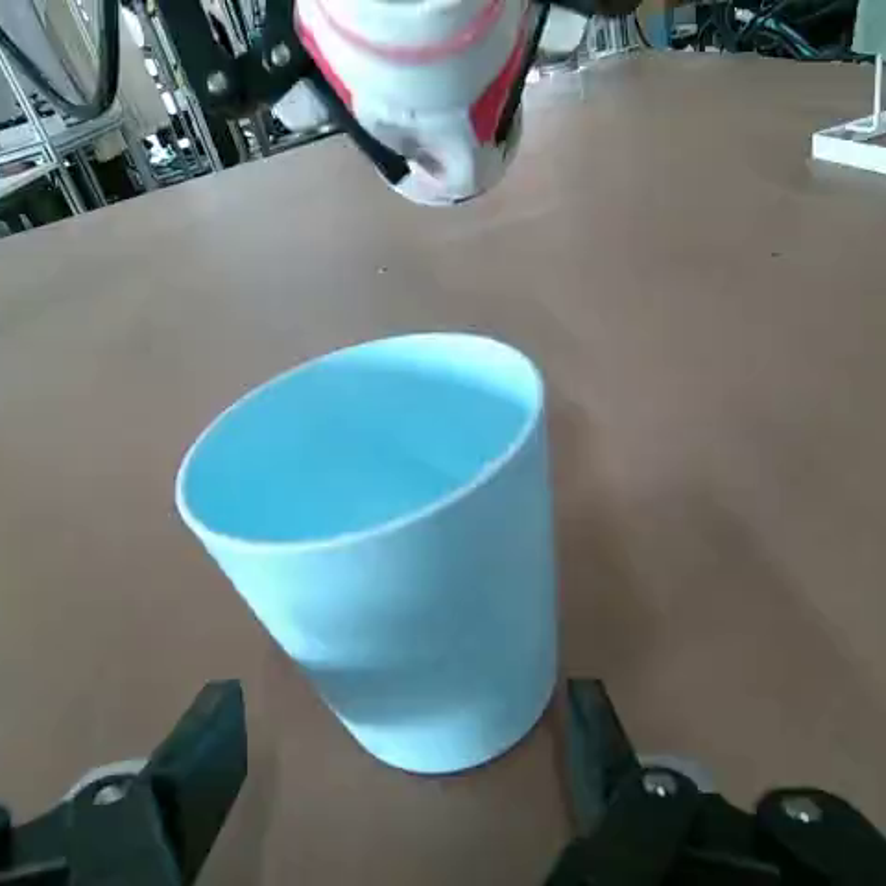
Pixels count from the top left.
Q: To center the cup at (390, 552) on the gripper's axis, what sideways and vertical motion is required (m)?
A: 0.001m left and 0.042m up.
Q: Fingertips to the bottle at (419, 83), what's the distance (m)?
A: 0.157m.
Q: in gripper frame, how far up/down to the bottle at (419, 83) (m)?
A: 0.148m up.
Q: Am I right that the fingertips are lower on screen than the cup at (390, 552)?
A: Yes.
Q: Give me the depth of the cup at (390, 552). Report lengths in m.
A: 0.116m.
